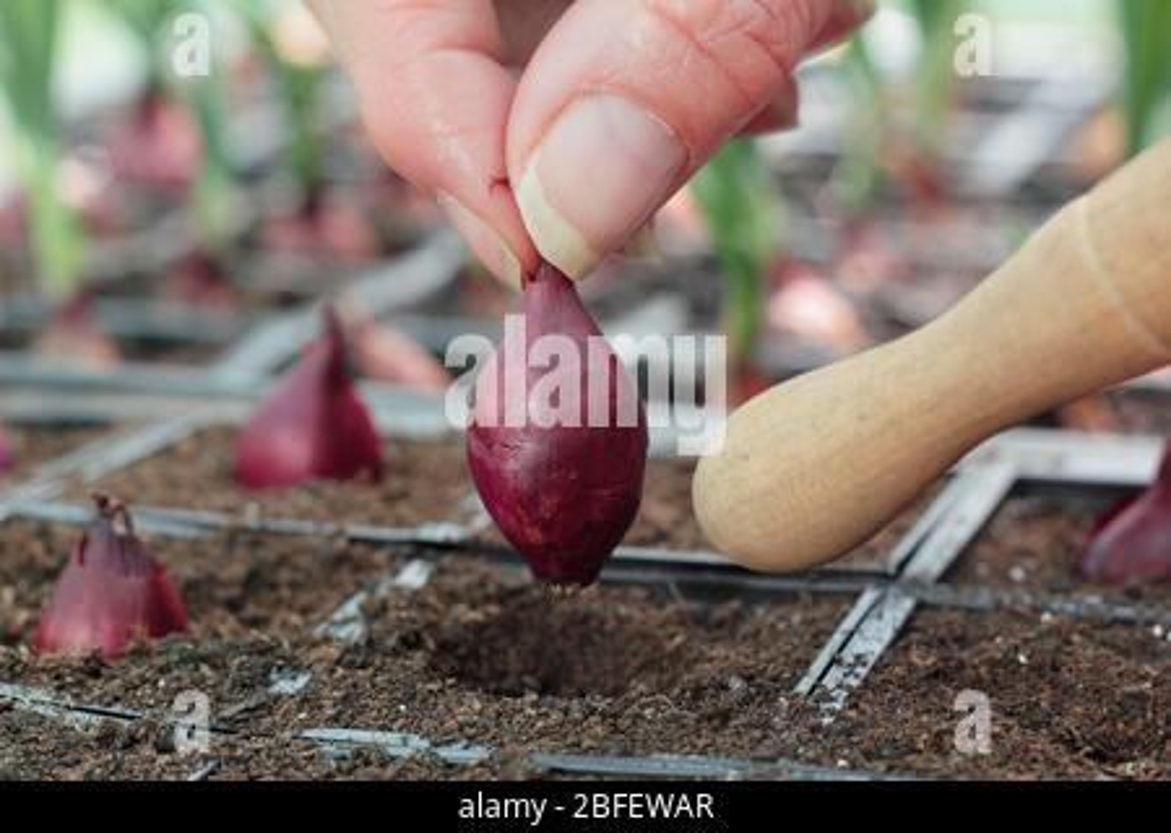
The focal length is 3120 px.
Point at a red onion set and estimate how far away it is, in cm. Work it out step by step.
Pixel: (555, 454)
Edges: (545, 266), (568, 584)
Size in the image = √((568 - 545)² + (584 - 266)²) = 319 px
Real size ≈ 3.5 cm
Depth = focal length × real size / size in the image = 3120 × 3.5 / 319 = 34.2 cm
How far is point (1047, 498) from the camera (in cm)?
44.4
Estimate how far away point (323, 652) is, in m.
0.365
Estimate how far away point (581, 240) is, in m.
0.336
